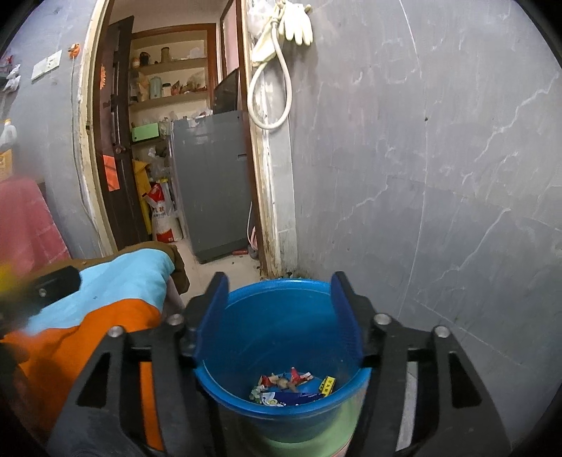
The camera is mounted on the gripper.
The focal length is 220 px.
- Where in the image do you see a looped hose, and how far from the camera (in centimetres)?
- x=270, y=88, 74.7 cm
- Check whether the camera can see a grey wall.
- yes
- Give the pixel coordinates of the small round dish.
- There isn't a small round dish in this view.
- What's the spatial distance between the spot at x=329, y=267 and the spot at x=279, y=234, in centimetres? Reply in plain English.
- As the crow flies, the spot at x=329, y=267 to the spot at x=279, y=234 is 28.5 cm.
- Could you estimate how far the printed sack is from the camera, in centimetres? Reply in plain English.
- The estimated depth of the printed sack from the camera is 150.5 cm.
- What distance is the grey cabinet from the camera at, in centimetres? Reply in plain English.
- The grey cabinet is at a depth of 113.1 cm.
